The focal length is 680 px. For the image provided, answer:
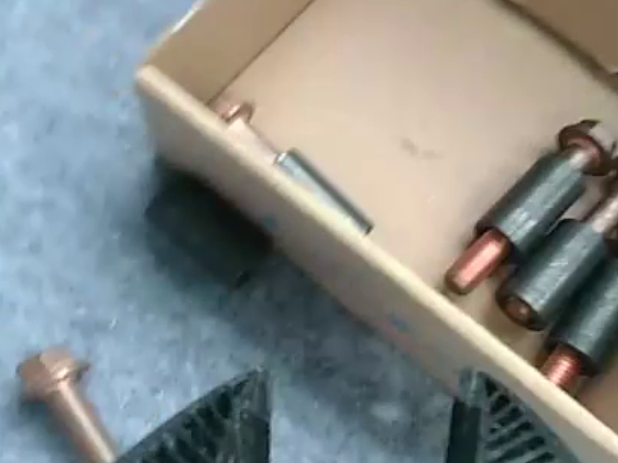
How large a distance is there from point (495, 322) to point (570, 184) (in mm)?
50

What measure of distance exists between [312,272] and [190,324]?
0.129ft

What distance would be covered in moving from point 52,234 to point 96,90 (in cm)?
5.0

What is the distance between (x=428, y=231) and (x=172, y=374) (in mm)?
91

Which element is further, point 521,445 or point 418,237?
point 418,237

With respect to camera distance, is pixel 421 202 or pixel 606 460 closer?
pixel 606 460

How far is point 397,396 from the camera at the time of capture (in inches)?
8.04

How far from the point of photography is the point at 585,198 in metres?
0.23

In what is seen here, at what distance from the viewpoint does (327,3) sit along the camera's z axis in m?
0.24

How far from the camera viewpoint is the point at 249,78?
230 millimetres

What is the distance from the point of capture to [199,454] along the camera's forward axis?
99mm

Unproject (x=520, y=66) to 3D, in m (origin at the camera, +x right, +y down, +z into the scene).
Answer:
(0.075, -0.059, 0.244)

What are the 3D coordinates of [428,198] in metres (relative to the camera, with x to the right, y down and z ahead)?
(0.039, -0.011, 0.224)

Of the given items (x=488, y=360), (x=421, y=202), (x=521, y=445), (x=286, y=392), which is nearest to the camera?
(x=521, y=445)

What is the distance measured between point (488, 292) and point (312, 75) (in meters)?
0.09

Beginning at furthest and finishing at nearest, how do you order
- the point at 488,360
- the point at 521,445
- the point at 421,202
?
the point at 421,202, the point at 488,360, the point at 521,445

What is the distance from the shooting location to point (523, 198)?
0.21 metres

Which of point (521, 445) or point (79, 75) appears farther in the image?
point (79, 75)

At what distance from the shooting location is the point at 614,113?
0.795ft

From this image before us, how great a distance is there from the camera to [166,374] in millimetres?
199

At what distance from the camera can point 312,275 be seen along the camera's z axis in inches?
8.20

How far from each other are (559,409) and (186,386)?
0.10 meters

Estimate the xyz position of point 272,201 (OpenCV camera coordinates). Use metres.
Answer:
(-0.009, -0.008, 0.175)
